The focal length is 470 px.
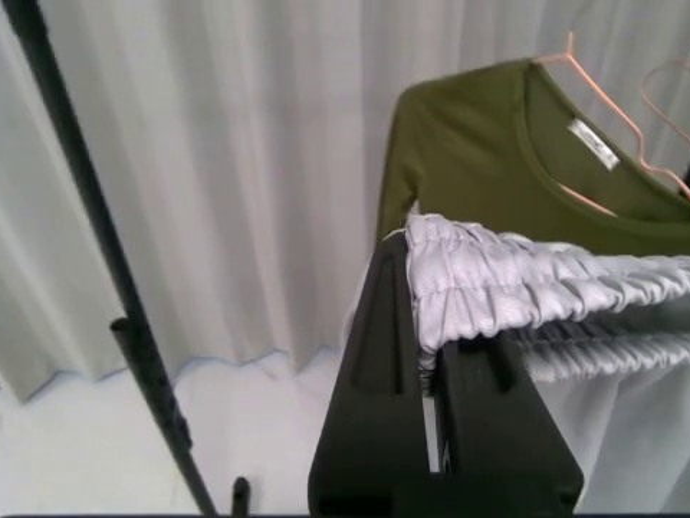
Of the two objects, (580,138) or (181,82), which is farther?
(181,82)

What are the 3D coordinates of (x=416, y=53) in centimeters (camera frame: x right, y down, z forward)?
(15.4, -44.0, 99.2)

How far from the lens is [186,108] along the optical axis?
101.1 cm

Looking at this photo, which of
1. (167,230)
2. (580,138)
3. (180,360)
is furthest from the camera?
(180,360)

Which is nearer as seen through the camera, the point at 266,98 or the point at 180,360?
the point at 266,98

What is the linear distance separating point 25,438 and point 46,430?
0.05 metres

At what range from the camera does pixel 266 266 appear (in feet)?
4.16

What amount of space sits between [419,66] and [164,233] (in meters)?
0.74

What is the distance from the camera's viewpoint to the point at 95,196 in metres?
0.50

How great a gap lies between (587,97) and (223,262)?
99.7 centimetres

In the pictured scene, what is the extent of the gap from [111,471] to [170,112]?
0.89 metres

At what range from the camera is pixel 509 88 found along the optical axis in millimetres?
498

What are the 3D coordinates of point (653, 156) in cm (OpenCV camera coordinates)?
(81.0, -27.0, 116.9)

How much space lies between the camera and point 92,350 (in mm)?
1362

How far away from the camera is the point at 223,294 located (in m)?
1.30

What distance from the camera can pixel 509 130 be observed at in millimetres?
518

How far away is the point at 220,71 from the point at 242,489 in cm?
94.4

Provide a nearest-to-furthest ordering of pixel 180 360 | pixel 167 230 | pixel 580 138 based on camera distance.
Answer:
pixel 580 138
pixel 167 230
pixel 180 360

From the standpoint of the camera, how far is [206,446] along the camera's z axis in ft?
4.08

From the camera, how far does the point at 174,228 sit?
1.20 meters

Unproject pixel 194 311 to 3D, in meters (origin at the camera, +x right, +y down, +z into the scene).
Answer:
(-0.426, 0.151, 1.360)

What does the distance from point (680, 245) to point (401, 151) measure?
0.36 meters

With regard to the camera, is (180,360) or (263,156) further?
(180,360)
